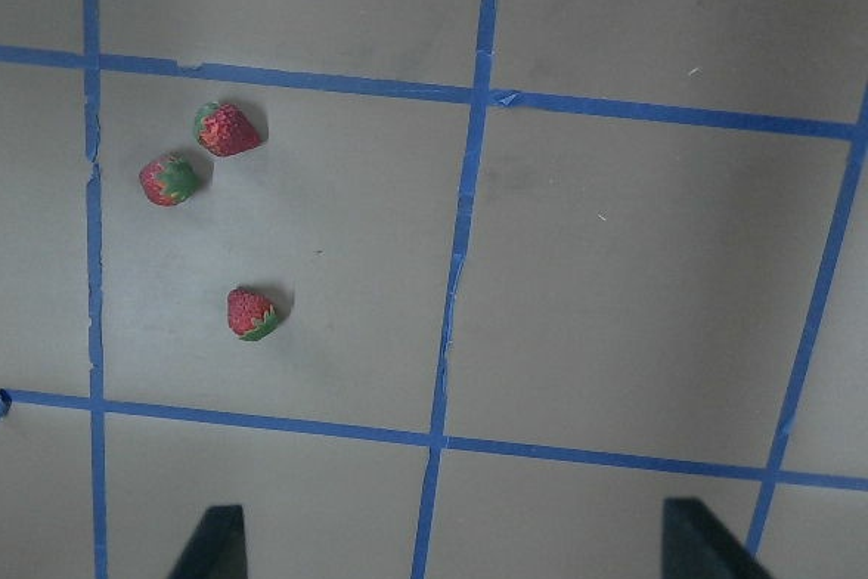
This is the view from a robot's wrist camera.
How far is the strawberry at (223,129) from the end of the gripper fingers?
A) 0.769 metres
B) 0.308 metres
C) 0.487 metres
B
